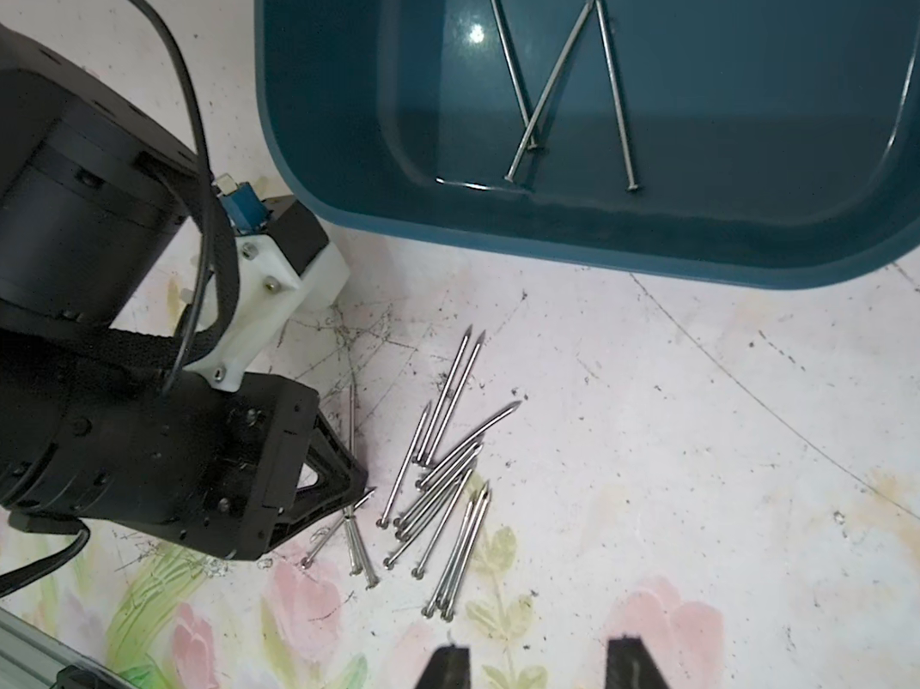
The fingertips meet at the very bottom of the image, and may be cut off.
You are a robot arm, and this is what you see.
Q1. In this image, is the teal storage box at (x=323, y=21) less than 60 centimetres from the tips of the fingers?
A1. yes

